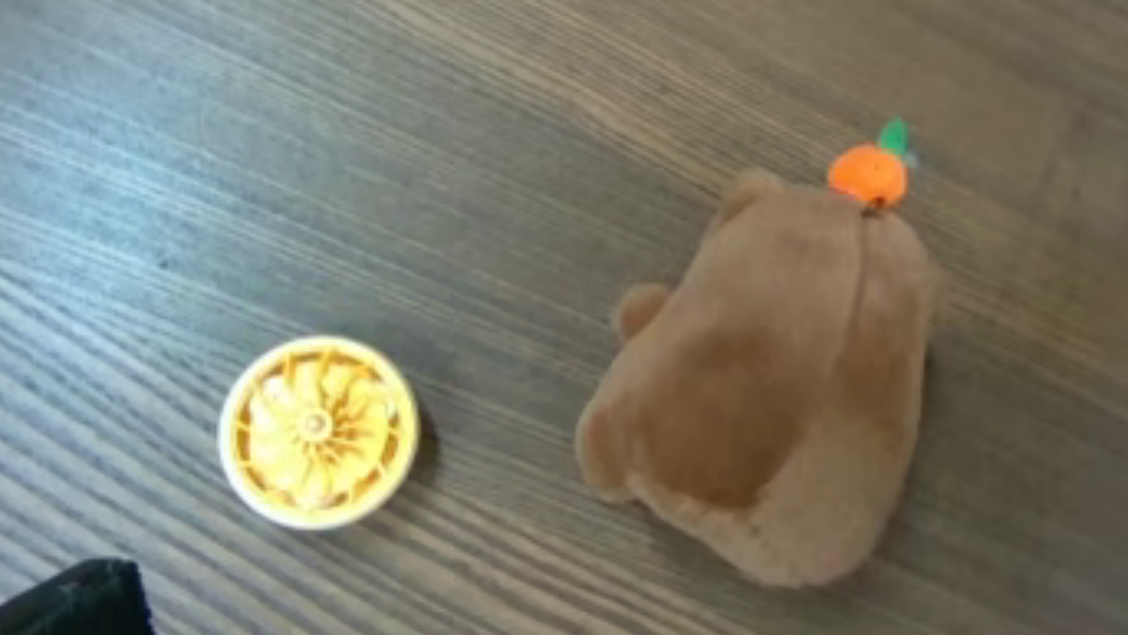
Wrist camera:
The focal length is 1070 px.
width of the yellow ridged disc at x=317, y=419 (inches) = 2
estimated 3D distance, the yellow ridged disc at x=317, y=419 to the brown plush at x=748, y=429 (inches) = 5
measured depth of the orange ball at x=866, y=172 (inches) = 12
